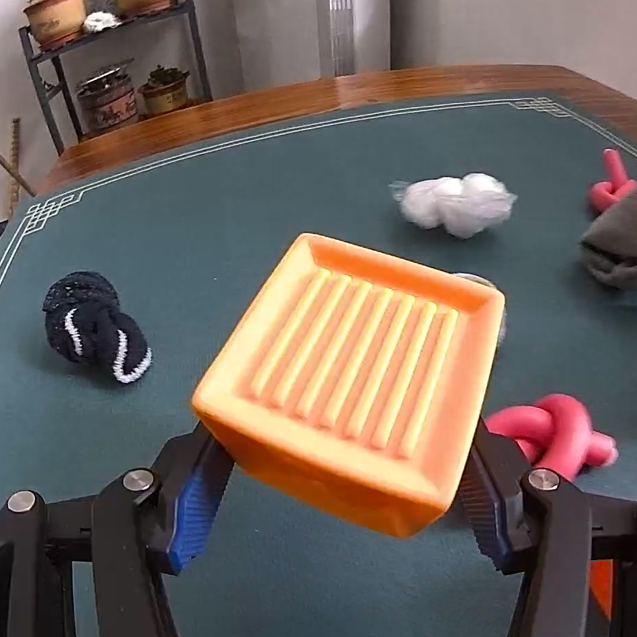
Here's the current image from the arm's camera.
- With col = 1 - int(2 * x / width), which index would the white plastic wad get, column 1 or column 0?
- Column 0
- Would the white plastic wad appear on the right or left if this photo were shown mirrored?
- Left
